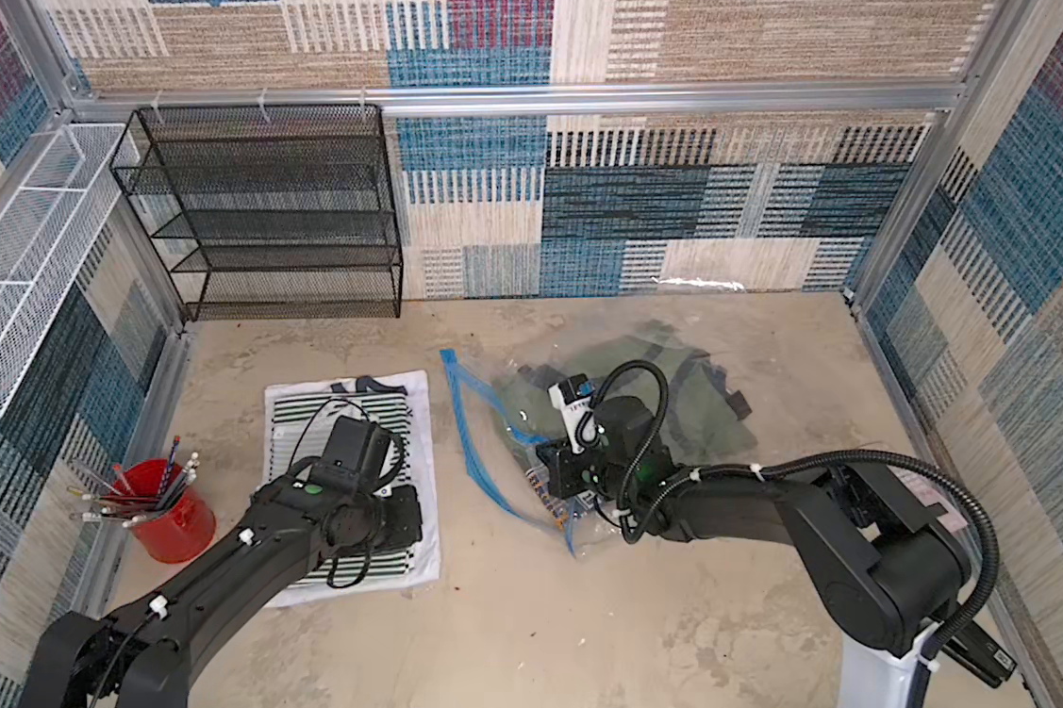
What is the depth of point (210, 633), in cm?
48.4
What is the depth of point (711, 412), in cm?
106.6
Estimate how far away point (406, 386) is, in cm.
110.5
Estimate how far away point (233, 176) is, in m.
1.070
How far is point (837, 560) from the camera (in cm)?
51.6
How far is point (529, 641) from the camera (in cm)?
87.5
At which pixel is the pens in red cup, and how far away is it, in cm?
(127, 505), 88.5 cm
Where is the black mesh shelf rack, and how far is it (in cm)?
(248, 211), 112.2 cm
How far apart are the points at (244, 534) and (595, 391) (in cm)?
46.1
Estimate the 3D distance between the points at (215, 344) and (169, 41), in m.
0.469
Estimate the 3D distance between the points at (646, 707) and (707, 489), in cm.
30.8
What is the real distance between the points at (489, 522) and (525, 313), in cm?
40.6
